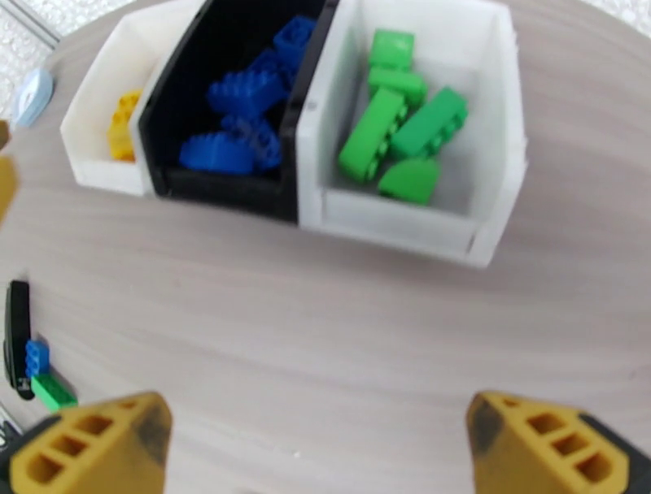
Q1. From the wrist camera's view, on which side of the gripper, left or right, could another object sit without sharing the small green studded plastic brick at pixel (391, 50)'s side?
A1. left

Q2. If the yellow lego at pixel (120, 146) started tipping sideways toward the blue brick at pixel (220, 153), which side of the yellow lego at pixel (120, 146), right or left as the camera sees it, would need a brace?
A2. right

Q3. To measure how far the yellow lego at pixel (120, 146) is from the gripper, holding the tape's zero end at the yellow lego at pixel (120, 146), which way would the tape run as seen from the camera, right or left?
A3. right

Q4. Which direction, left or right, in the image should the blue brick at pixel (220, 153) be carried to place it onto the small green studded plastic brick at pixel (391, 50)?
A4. right

